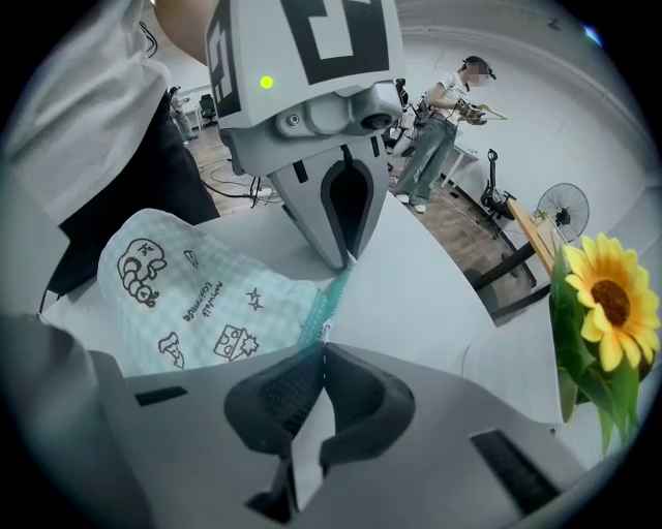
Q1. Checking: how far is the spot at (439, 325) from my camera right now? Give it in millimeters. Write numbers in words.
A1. one hundred thirty-eight millimetres

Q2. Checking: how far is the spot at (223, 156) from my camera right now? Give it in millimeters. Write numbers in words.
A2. one thousand seven hundred eighteen millimetres

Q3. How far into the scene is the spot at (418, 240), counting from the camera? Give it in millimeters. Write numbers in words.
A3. two hundred one millimetres

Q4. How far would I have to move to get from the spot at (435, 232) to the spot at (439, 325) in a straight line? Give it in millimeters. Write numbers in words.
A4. one thousand six hundred fifty-eight millimetres

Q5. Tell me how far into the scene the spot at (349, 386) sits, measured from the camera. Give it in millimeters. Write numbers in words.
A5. seventy-one millimetres

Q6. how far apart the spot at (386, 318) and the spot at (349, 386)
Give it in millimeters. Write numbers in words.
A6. seventy-nine millimetres

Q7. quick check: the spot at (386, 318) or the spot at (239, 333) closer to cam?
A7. the spot at (239, 333)

